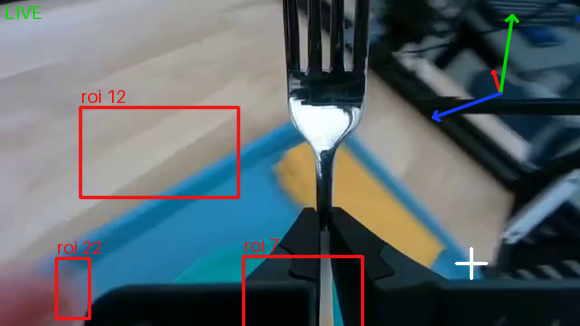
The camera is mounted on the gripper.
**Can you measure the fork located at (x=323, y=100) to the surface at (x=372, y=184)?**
About 0.351 metres

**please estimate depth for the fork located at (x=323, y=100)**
About 0.095 metres

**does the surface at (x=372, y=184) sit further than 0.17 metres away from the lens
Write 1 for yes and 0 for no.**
1

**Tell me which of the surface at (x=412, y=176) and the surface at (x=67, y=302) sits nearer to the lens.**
The surface at (x=67, y=302)

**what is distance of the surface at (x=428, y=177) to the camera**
About 0.497 metres

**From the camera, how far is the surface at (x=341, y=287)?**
About 0.082 metres

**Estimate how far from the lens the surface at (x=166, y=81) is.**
About 0.404 metres

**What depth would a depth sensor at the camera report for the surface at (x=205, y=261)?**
About 0.299 metres

